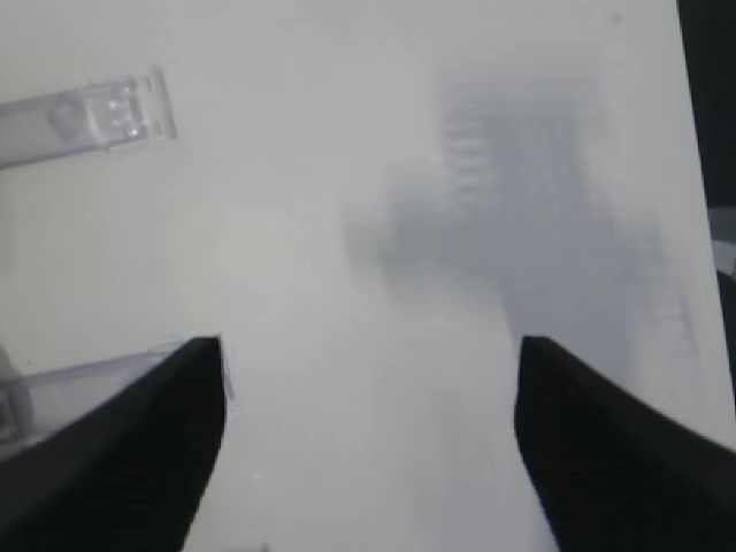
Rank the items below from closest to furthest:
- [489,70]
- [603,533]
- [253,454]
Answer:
1. [603,533]
2. [489,70]
3. [253,454]

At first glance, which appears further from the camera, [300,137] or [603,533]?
[300,137]

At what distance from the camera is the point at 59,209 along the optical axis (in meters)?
0.300

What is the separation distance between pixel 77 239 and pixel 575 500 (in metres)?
0.287

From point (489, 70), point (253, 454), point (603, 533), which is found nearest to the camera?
point (603, 533)

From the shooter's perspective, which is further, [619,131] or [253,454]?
[253,454]

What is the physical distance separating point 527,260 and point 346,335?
0.105 meters

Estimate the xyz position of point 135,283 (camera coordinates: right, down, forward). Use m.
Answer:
(-0.127, 0.014, 0.304)

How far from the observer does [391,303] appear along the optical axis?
0.303 m

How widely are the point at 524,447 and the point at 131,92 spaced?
26.7 cm

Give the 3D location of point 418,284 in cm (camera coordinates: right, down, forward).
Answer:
(2.5, 1.4, 30.2)

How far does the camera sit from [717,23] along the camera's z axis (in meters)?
0.291

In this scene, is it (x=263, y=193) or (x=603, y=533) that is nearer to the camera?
(x=603, y=533)

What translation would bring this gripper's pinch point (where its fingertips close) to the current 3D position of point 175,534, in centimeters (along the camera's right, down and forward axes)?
(-3.3, 2.2, -2.5)

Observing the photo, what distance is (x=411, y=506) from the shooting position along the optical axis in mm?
316

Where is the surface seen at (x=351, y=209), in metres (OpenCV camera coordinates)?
(-0.011, -0.026, 0.298)

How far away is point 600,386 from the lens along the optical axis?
9.5 centimetres

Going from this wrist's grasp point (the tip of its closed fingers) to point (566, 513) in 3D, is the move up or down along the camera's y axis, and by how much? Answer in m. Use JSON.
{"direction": "down", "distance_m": 0.019}

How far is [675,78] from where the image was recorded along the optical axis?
28.9cm

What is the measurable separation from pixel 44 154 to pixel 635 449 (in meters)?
0.313

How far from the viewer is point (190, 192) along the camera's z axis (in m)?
0.299

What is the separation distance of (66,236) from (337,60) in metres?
0.171

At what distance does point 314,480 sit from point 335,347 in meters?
0.076

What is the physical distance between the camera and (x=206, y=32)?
29.0cm

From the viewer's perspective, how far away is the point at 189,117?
29.4 centimetres

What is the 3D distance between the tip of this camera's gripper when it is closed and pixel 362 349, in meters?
0.186

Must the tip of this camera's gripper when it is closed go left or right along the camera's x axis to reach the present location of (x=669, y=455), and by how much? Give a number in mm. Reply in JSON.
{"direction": "right", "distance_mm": 39}
